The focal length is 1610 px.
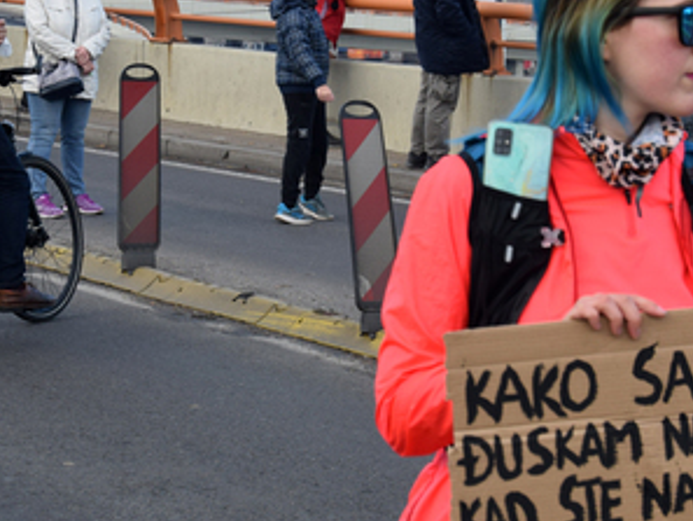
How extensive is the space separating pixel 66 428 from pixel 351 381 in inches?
53.9

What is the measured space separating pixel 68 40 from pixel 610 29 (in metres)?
8.95

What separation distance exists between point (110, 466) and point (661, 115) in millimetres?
3993

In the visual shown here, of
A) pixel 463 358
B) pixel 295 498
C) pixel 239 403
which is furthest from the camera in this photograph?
pixel 239 403

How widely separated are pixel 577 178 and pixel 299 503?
347 cm

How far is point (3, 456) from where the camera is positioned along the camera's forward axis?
242 inches

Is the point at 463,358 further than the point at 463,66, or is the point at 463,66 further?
the point at 463,66

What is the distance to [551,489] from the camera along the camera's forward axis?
2.24 m

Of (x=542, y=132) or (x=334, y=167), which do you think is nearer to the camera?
(x=542, y=132)

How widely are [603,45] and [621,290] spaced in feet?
1.20

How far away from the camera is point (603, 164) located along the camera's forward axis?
236cm

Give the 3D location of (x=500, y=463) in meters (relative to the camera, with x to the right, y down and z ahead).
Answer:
(0.21, 0.28, 2.24)

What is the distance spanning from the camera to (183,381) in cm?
722

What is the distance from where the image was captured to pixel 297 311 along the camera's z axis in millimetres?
8418

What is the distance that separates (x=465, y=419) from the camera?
2230mm

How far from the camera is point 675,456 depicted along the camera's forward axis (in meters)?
2.28

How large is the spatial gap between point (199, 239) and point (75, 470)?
4883mm

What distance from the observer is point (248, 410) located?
6799mm

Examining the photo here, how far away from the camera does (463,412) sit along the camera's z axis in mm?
2228

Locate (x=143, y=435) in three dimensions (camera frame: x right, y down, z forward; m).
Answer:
(-0.80, 0.69, 6.43)

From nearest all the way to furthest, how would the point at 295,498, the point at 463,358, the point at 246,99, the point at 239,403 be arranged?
the point at 463,358, the point at 295,498, the point at 239,403, the point at 246,99

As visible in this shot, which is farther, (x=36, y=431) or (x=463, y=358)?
(x=36, y=431)

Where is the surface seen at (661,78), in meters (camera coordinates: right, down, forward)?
(0.47, -0.27, 2.38)
